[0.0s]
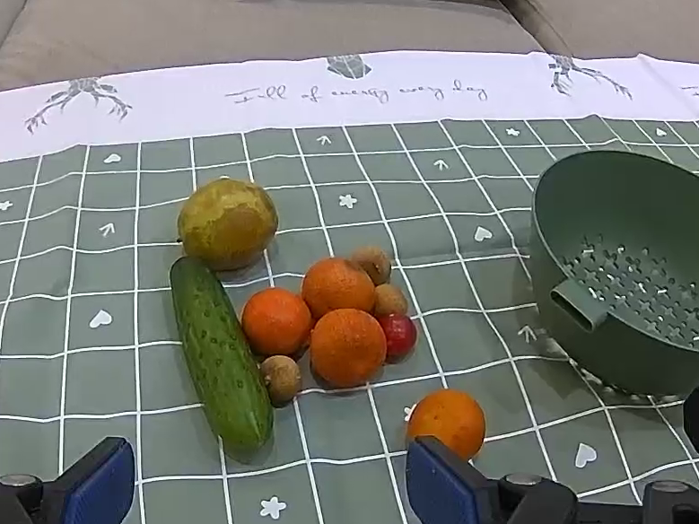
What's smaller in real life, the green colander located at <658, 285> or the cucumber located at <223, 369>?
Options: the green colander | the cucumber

the cucumber

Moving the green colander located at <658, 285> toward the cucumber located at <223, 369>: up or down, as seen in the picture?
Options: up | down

down

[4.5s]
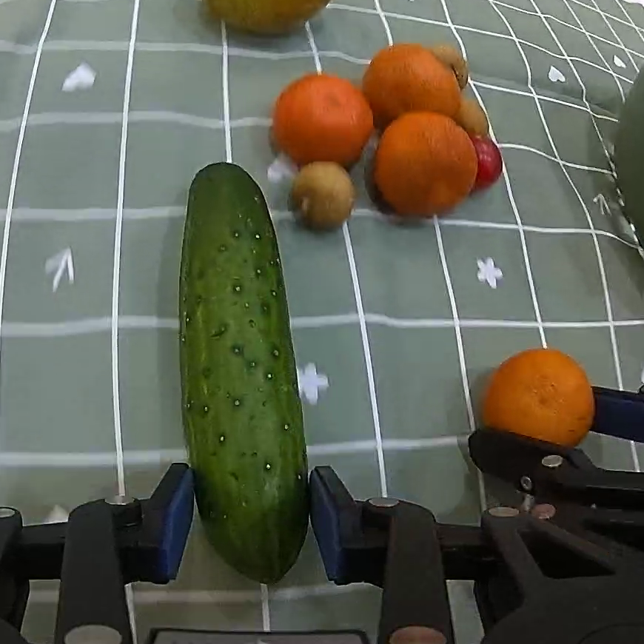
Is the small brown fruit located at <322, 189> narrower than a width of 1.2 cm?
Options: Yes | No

No

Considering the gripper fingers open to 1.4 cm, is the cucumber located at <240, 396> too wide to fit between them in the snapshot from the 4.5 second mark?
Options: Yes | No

Yes

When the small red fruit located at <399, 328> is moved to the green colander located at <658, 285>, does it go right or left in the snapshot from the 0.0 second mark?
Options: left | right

right

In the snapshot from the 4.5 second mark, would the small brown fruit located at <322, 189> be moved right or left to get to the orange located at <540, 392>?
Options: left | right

right

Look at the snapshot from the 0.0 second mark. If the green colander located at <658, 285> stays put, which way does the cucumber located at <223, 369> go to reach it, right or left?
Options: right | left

right

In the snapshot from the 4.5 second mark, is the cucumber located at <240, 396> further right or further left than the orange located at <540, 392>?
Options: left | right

left

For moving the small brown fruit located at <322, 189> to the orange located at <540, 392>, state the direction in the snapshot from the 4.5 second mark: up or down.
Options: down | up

down

